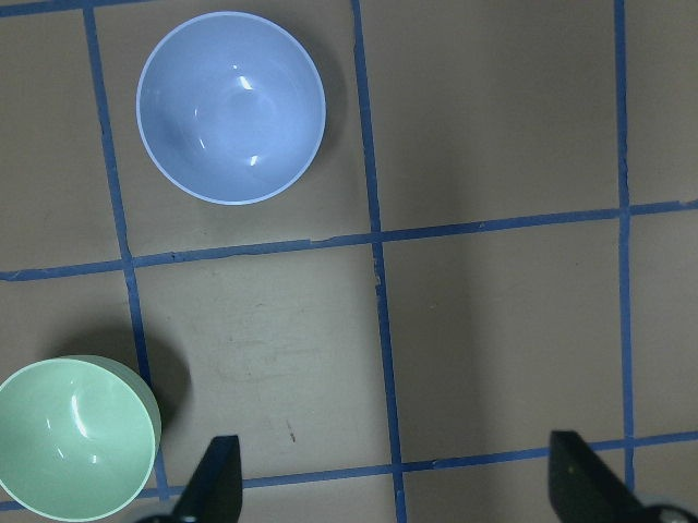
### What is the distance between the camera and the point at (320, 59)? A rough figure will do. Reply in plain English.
Along the camera's viewing axis, the point at (320, 59) is 46 centimetres out.

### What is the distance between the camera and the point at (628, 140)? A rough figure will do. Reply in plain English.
Along the camera's viewing axis, the point at (628, 140) is 48 centimetres out.

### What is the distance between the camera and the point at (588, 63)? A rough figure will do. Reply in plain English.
Along the camera's viewing axis, the point at (588, 63) is 47 centimetres out.

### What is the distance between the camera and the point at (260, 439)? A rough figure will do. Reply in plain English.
Along the camera's viewing axis, the point at (260, 439) is 51 centimetres out.

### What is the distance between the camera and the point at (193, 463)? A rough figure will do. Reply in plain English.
Along the camera's viewing axis, the point at (193, 463) is 51 centimetres out.

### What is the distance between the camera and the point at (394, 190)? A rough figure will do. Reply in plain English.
Along the camera's viewing axis, the point at (394, 190) is 48 centimetres out.

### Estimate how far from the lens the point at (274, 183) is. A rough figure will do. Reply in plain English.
The picture puts the point at (274, 183) at a depth of 45 centimetres.

